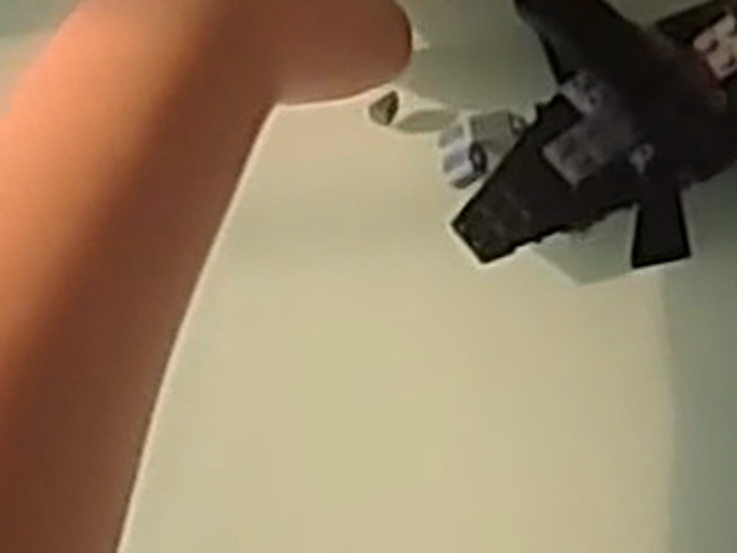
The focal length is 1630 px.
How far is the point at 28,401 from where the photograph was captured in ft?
0.927

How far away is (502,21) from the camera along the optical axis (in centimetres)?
47.8

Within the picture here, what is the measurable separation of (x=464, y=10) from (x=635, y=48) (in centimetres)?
6.0

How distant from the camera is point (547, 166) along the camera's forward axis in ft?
1.424

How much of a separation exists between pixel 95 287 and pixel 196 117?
0.049 meters

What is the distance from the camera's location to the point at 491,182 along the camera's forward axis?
0.438m

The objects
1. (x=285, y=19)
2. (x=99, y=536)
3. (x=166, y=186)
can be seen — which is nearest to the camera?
(x=99, y=536)

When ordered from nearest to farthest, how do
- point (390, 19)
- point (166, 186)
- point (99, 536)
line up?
point (99, 536), point (166, 186), point (390, 19)

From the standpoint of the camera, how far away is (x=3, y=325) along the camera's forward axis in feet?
0.940

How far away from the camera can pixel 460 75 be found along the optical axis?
472 millimetres

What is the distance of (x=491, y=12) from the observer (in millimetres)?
479

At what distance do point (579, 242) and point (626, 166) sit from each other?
2.8 centimetres

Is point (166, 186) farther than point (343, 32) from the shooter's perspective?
No

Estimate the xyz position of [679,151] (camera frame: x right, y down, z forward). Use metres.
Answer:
(0.081, -0.033, 0.421)

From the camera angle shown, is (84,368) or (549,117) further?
(549,117)

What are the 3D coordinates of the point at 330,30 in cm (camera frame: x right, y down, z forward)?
(-0.8, -5.7, 38.8)

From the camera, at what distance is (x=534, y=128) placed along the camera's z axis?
0.447m

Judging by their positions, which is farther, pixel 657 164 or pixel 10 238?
pixel 657 164

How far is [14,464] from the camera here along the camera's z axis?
0.908 ft

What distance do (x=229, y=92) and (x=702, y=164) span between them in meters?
0.133

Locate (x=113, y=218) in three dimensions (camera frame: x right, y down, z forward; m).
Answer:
(-0.047, -0.011, 0.311)

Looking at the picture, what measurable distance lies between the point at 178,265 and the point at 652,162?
148 millimetres

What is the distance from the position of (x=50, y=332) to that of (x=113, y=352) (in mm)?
19
